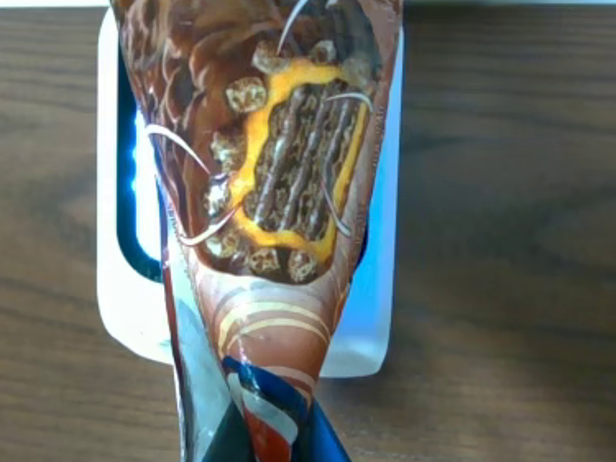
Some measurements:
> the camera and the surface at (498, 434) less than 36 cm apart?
Yep.
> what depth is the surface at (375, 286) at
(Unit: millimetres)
148 mm.
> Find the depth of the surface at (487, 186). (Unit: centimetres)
22.3 cm.
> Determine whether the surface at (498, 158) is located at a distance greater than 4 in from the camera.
Yep.
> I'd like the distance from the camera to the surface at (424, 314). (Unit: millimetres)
210 mm.
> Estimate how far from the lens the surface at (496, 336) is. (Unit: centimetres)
20.7 cm.
